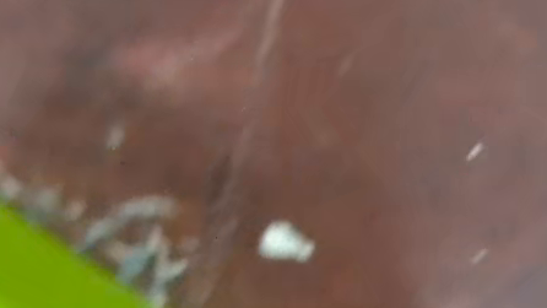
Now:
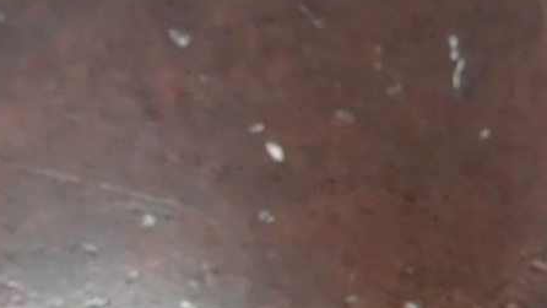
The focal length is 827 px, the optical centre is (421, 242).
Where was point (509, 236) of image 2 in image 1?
out of view
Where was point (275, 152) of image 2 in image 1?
out of view
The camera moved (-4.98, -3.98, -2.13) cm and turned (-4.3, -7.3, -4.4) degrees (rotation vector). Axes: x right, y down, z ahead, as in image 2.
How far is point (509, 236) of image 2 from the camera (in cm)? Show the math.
Match in image 1: out of view, so can't triangulate
Estimated depth ≈ 9.9 cm
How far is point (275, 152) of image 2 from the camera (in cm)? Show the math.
Match in image 1: out of view, so can't triangulate
Estimated depth ≈ 9.4 cm
